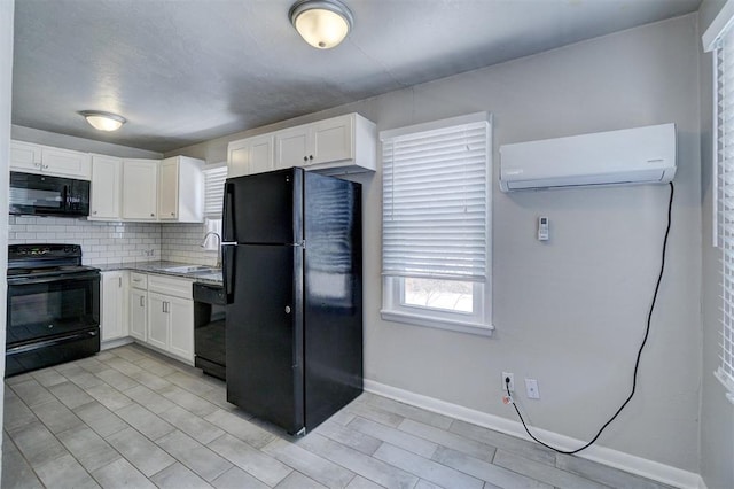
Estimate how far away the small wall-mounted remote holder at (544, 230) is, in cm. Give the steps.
Edge pixels: (543, 216), (543, 241)
Real span ≈ 15.3 cm
Span in the image = 241 - 216 = 25 px
Focal length ≈ 350 px
Depth = focal length · real span / span in the image = 350 · 15.3 / 25 = 214.2 cm
